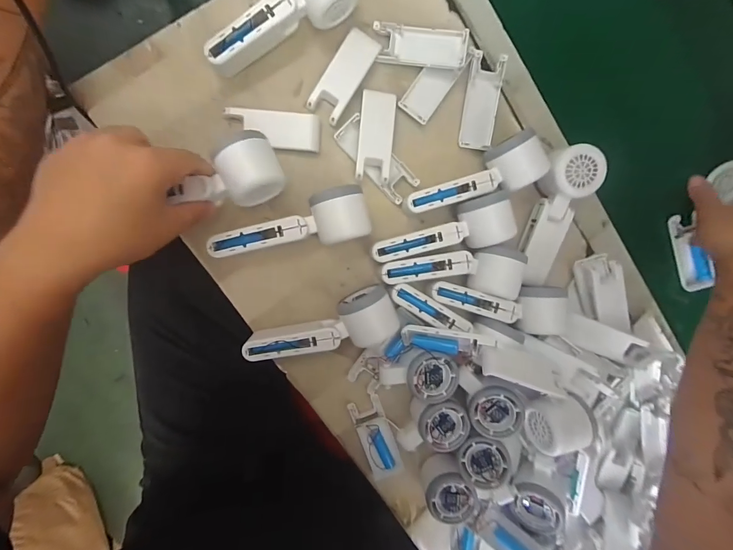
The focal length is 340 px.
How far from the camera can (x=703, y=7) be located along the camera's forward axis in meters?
0.49

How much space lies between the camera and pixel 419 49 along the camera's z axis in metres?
0.39

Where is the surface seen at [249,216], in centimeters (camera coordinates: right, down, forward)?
(-13.3, -6.7, 39.3)

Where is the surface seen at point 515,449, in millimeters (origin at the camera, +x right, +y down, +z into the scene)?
(186, 219, 432)

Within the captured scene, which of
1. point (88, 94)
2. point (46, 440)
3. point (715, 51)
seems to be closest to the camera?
point (88, 94)

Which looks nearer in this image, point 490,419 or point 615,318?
point 490,419

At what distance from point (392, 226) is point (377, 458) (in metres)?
0.28

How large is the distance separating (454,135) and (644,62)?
43.7 cm

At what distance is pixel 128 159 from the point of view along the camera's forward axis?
242 mm

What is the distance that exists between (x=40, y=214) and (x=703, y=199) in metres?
0.66

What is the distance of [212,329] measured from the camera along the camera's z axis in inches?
17.78

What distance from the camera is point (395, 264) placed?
0.38 m

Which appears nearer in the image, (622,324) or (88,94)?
(88,94)

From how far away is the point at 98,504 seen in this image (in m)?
1.05

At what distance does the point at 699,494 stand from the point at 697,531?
2.7 cm

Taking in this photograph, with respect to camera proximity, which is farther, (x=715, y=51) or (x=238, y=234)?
(x=715, y=51)

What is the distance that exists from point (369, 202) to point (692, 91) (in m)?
0.53

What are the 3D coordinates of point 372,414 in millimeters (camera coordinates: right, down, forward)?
(7, 169, 416)

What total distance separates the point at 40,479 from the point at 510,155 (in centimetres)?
146.7

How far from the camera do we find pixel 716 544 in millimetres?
234

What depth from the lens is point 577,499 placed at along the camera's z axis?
0.41m

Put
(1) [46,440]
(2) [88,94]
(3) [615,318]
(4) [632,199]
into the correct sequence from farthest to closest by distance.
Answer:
1. (1) [46,440]
2. (4) [632,199]
3. (3) [615,318]
4. (2) [88,94]

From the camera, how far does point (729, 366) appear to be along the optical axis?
301mm
